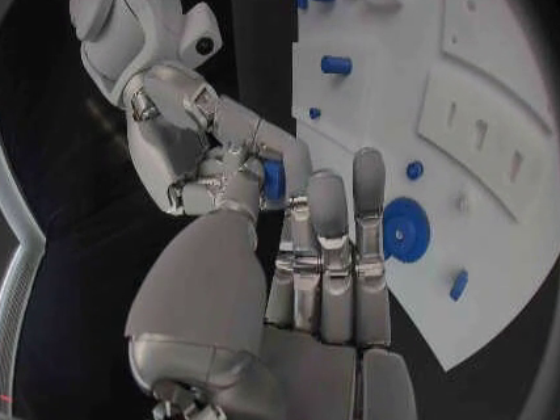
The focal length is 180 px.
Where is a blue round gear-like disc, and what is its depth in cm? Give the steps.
Pixel: (404, 229)
Edge pixels: (406, 197), (406, 263)
Apparent size = 263 - 197 = 66 px
Actual size ≈ 5.8 cm
Depth = focal length · actual size / apparent size = 180 · 5.8 / 66 = 15.8 cm
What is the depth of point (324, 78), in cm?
19.5
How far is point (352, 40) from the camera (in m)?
0.14
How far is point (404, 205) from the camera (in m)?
0.15
